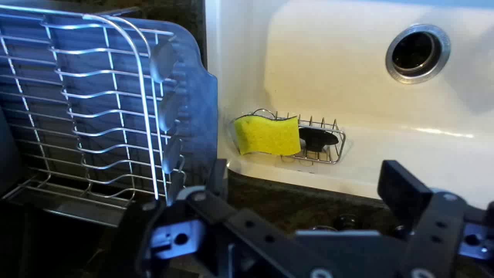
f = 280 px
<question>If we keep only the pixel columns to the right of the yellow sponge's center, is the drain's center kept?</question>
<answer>yes</answer>
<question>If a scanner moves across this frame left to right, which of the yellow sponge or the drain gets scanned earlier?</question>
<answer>the yellow sponge</answer>
